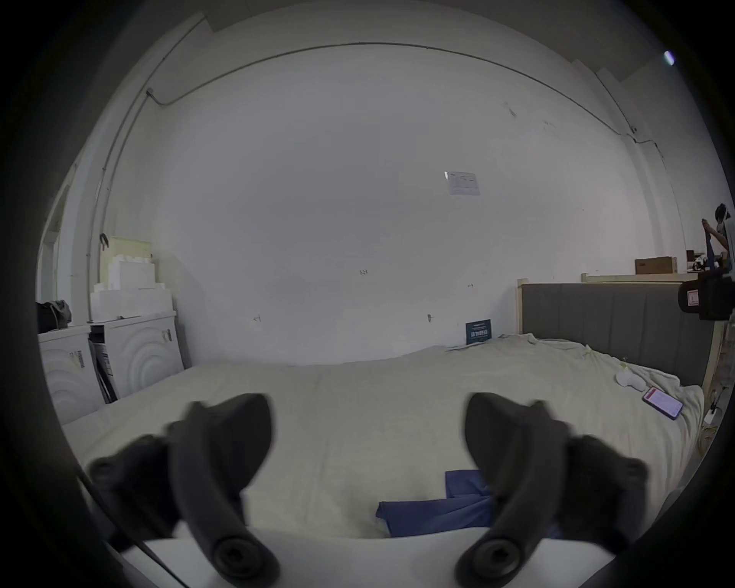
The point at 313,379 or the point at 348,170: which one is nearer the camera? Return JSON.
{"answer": "point at 313,379"}

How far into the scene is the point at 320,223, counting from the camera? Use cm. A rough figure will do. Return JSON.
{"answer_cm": 115}

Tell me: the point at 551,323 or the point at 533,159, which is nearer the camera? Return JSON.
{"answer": "point at 551,323"}

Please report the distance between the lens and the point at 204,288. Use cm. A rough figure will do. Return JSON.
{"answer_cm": 115}

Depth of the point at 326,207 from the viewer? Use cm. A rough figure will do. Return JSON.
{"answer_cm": 115}

